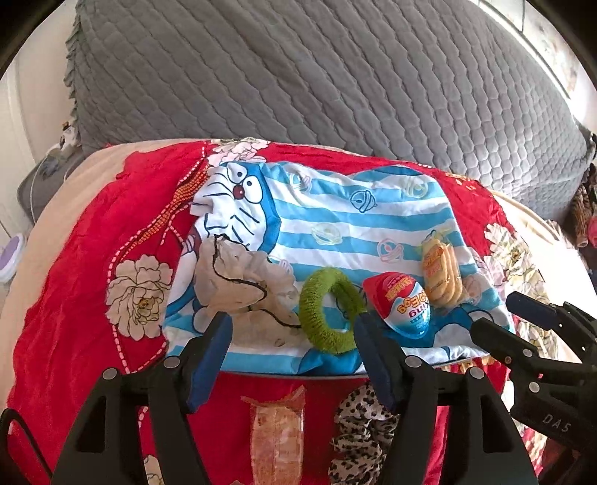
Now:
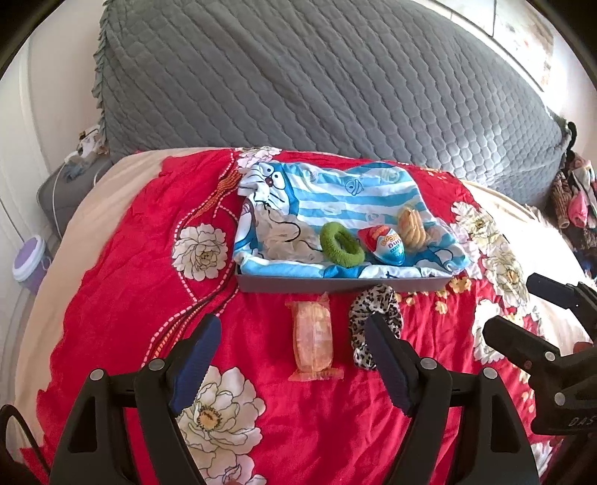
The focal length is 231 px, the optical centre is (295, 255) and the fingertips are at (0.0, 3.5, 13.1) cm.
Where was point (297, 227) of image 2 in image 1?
[260, 288]
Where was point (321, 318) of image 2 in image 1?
[288, 431]
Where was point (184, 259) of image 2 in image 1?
[121, 307]
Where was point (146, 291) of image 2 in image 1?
[77, 349]
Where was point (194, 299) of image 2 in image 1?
[126, 369]
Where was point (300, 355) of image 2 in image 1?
[254, 476]
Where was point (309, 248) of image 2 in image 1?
[278, 324]
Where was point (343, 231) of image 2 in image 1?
[342, 282]
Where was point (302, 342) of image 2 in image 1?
[258, 461]
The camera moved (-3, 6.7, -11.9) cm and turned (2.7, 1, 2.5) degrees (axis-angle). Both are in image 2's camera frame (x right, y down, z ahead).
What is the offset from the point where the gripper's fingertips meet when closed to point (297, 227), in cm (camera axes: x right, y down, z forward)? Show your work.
Match in image 1: (260, 288)
Lens distortion: small
Corrected for the turn = (260, 288) rotated by (-2.7, -1, -2.5) degrees = (257, 301)
Shift in y = 301 - 227 = 74 px
Pixels from centre = 301 - 255 = 46 px
Depth = (focal length * move down - pixels from centre * move ahead) / shift = (231 * 6.7 - 46 * (-11.9)) / 74 = (1547.7 - (-547.4)) / 74 = 2095.1 / 74 = 28.3 cm
Right of the camera = (x - centre x) * depth / focal length = (297 - 295) * 28.3 / 231 = 0.2 cm
Down from the camera = (y - centre y) * depth / focal length = (227 - 255) * 28.3 / 231 = -3.4 cm
Offset = (right, down, depth) - fingertips = (0.2, -3.4, 28.3) - (0.0, 3.5, 13.1) = (0.2, -6.9, 15.2) cm
Would the fingertips close on that exact spot? no
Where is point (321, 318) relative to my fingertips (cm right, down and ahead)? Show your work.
Match in image 1: (288, 431)
Lens distortion: too large to triangulate
Depth: about 24.6 cm
Right of the camera: about 2.9 cm
Down from the camera: about 6.8 cm
Offset = (right, down, depth) - fingertips = (2.9, 6.8, 24.6) - (0.0, 3.5, 13.1) = (2.9, 3.3, 11.5) cm
Would the fingertips close on that exact spot? no
